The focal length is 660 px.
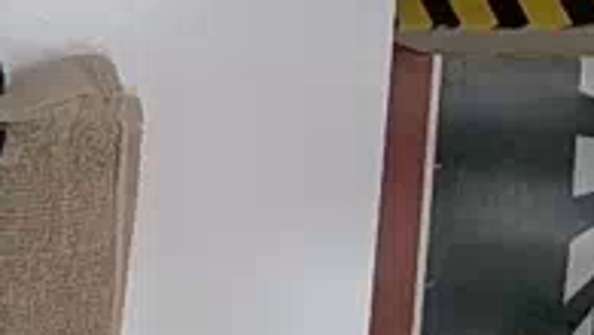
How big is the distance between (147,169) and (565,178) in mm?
6015

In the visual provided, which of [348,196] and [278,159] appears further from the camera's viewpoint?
[348,196]

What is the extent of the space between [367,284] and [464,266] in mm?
3335

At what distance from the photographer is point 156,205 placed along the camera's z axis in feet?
0.897

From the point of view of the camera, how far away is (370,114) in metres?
0.435

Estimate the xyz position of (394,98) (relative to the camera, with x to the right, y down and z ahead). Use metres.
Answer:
(0.373, -0.273, 2.642)

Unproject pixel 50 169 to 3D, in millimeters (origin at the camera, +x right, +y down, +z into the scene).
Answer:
(-82, 1, 212)

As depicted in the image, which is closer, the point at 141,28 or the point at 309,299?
the point at 141,28

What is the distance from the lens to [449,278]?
347.9cm

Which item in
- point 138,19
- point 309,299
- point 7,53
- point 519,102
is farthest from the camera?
point 519,102

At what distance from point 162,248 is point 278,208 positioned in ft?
0.291

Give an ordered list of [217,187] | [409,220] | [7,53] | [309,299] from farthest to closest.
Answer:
[409,220]
[309,299]
[217,187]
[7,53]

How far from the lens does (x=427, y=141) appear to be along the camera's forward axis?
298.3 centimetres

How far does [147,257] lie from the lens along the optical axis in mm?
272

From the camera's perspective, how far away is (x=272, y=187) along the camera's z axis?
1.134 ft

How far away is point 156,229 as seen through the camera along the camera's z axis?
10.83 inches

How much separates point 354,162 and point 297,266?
0.084 metres

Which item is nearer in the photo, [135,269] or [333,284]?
[135,269]

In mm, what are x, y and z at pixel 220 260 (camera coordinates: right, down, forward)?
(-37, 44, 315)

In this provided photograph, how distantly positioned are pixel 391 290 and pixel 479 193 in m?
1.216

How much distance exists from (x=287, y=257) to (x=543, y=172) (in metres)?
5.105

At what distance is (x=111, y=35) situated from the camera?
9.49 inches

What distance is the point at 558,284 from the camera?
19.638 feet
